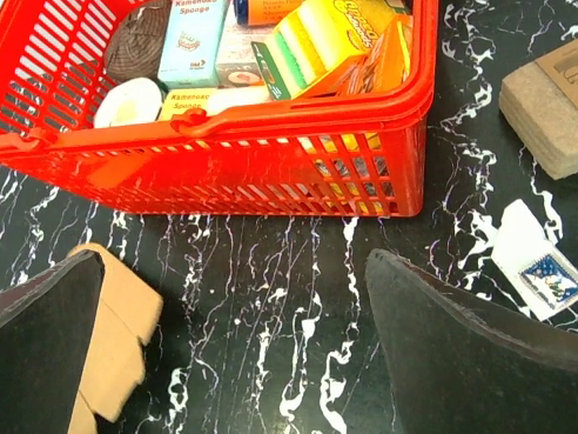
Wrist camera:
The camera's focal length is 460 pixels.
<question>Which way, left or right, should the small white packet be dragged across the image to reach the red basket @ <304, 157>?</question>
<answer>left</answer>
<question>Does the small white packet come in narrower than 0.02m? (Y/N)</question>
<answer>N.</answer>
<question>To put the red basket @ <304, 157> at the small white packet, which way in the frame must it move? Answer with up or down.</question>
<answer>down</answer>
